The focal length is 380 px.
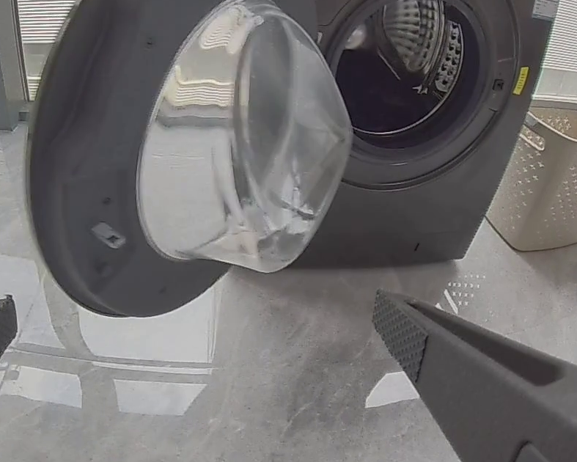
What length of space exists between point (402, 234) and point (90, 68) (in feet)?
2.540

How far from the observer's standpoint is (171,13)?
0.738ft

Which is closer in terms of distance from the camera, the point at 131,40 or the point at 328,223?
the point at 131,40

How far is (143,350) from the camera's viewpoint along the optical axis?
2.221 feet

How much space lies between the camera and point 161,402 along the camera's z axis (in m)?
0.619

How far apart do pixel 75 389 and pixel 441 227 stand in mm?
797

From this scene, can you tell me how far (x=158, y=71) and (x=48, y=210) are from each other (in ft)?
0.412

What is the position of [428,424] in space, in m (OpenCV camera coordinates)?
(0.253, 0.346, 0.675)

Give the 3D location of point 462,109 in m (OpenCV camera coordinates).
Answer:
(0.340, -0.209, 0.696)

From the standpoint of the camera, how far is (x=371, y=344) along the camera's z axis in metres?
0.788

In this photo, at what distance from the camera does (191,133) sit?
0.937 ft

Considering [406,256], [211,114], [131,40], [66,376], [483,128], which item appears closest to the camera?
[131,40]

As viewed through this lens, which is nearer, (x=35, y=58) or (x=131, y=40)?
(x=131, y=40)

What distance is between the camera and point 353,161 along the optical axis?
0.719 meters

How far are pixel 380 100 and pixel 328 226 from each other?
11.20 inches

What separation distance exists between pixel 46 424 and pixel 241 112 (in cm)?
58.8

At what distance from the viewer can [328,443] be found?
62.8 cm

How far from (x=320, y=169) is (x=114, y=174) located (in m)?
0.248

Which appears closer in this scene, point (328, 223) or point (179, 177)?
point (179, 177)

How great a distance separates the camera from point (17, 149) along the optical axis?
1032 millimetres

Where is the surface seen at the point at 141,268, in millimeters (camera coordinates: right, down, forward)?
(-131, 38, 338)

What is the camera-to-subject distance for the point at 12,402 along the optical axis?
53.3 centimetres

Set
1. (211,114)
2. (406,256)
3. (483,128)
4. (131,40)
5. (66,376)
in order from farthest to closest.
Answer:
(406,256) > (483,128) > (66,376) > (211,114) > (131,40)
